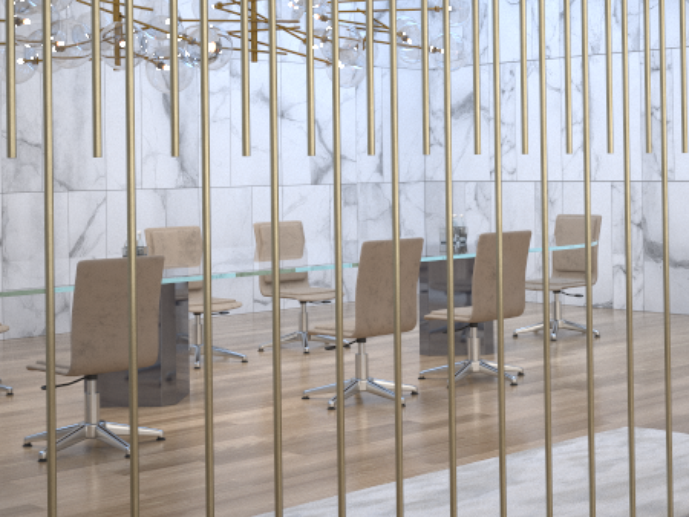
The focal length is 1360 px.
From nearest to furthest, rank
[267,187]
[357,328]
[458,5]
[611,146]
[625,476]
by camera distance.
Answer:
[611,146] → [625,476] → [357,328] → [458,5] → [267,187]

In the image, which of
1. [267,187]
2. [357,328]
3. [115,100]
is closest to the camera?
[357,328]

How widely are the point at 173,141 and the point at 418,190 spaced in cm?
1135

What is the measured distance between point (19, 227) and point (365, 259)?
4901 millimetres

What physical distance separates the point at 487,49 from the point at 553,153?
1436 millimetres

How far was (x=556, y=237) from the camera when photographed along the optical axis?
10796 millimetres

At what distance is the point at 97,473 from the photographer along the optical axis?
6.64 meters

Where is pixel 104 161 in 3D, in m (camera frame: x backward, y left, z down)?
(-12.47, 2.16, -0.89)

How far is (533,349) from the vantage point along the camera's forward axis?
34.3 feet

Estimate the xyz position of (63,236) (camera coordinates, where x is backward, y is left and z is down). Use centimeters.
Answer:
(-1225, 246, -21)

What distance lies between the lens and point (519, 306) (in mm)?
8982

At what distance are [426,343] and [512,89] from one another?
15.0 ft

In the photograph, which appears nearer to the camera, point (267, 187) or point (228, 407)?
point (228, 407)

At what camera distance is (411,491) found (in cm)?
596

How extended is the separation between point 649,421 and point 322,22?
358cm

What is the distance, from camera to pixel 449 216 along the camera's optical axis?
14.6 feet

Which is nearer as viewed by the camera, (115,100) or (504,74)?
(115,100)

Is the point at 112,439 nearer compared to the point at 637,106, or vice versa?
the point at 112,439

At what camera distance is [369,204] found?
47.8 feet

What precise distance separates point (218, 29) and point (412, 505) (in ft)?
11.9

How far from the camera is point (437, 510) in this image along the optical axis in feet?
18.5

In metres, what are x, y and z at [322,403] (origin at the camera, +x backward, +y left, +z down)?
(-8.37, 0.13, 0.87)

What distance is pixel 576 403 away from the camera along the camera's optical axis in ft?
26.6
